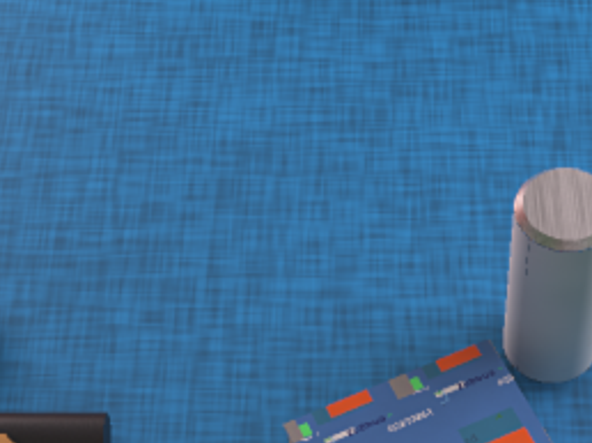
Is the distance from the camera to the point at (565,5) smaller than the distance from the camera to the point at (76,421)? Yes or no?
no
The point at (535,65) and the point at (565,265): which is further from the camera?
point at (535,65)
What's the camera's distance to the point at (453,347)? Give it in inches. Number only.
40.3
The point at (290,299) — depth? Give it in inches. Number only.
41.3
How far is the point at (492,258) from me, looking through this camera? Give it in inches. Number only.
41.7
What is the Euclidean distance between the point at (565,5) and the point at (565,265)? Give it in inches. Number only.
12.3
